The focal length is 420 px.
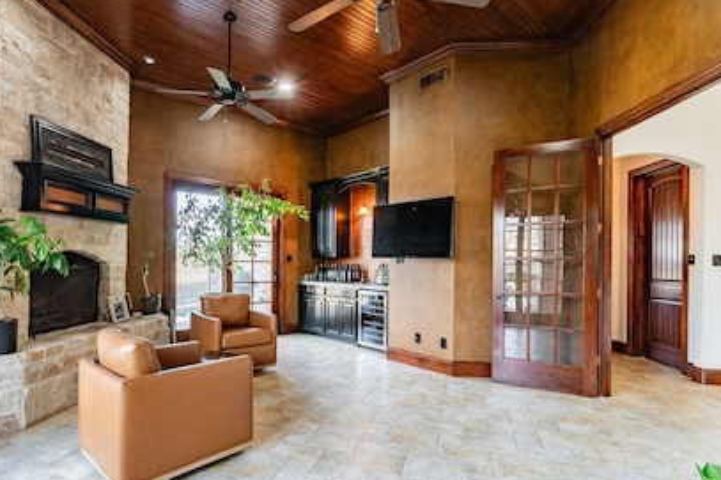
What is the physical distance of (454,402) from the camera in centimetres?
367

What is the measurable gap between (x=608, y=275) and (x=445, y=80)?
2.60 meters

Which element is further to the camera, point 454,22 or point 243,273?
point 243,273

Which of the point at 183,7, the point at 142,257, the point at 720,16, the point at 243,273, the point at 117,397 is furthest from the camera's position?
the point at 243,273

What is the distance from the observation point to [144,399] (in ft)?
6.84

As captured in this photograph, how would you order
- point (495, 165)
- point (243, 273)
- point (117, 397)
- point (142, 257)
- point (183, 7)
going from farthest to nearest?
point (243, 273) → point (142, 257) → point (495, 165) → point (183, 7) → point (117, 397)

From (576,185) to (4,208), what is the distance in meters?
4.92

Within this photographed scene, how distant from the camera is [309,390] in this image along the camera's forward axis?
12.8 ft

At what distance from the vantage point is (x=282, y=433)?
9.52 feet

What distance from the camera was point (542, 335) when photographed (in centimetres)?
422

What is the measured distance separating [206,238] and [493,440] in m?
4.35

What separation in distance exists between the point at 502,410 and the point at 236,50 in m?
4.44

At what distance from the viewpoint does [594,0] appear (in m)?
3.89

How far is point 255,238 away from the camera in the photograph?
6.66 m

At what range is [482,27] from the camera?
14.1ft

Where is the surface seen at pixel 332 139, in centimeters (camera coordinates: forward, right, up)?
(755, -54, 178)

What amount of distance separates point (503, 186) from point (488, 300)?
120cm

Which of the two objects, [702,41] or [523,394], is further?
[523,394]

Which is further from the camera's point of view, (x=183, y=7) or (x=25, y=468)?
(x=183, y=7)

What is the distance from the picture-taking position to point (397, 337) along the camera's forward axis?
16.8 ft

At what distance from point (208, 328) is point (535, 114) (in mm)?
4131

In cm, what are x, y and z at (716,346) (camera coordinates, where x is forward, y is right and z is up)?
(454, 365, -111)

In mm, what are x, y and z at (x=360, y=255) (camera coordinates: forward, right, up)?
(7041, -33, -287)
